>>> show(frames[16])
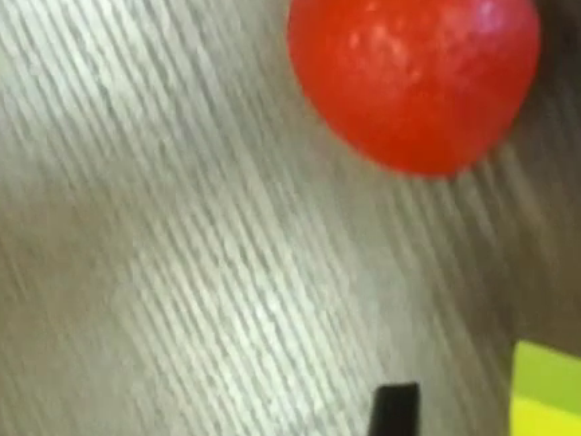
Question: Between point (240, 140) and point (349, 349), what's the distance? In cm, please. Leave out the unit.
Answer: 4.9

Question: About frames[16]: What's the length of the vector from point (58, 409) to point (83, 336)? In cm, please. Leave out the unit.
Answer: 1.9

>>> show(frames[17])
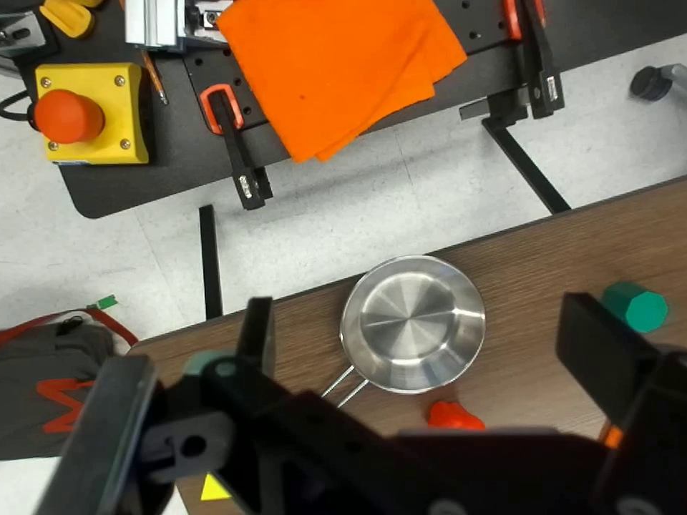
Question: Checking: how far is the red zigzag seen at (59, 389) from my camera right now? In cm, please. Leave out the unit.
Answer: 104.9

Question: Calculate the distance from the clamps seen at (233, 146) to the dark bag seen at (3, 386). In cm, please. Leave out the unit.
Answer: 88.4

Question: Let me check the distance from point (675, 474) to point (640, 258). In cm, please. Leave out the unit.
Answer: 50.1

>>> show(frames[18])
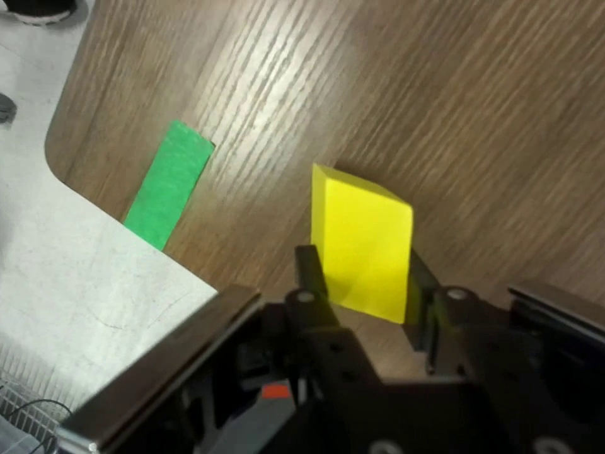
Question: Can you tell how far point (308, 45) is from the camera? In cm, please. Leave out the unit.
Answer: 18.8

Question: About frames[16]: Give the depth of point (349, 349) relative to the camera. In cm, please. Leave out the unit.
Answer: 21.3

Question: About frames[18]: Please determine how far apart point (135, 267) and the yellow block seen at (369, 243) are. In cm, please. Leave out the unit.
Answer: 97.6

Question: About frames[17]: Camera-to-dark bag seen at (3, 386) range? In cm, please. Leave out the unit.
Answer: 102.8

